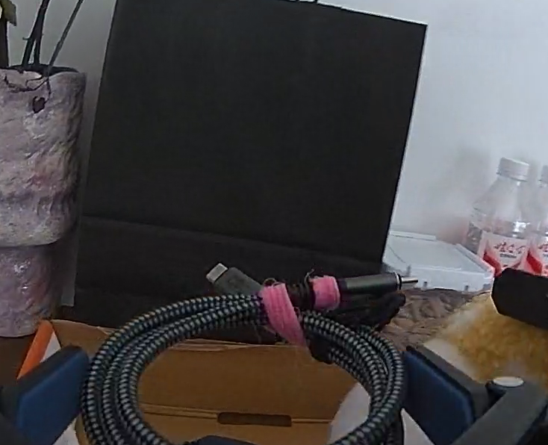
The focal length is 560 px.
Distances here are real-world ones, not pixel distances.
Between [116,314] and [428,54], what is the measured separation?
397mm

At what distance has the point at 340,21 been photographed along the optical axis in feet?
1.392

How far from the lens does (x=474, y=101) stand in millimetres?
561

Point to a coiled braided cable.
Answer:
(251, 387)

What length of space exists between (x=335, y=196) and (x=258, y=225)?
2.64 inches

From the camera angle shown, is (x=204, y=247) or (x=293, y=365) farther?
(x=204, y=247)

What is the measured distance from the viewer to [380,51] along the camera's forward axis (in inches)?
16.73

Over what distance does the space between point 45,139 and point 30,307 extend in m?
0.157

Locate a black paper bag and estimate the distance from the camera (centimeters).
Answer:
(251, 142), 44.2 centimeters

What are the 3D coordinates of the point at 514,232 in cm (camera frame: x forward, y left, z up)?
(55.1, -25.4, -1.1)

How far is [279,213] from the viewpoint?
455mm

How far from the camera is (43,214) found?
0.442 metres

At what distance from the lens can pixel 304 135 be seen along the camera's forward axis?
0.442 m

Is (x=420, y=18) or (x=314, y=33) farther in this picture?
(x=420, y=18)

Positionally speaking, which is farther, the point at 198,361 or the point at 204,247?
the point at 204,247

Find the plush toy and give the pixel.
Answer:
(496, 343)

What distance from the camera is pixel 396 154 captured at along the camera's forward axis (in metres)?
0.442

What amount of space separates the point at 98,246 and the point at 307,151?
0.617ft

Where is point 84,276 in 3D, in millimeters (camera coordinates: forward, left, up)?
(450, 159, -46)

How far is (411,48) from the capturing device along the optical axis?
0.421m
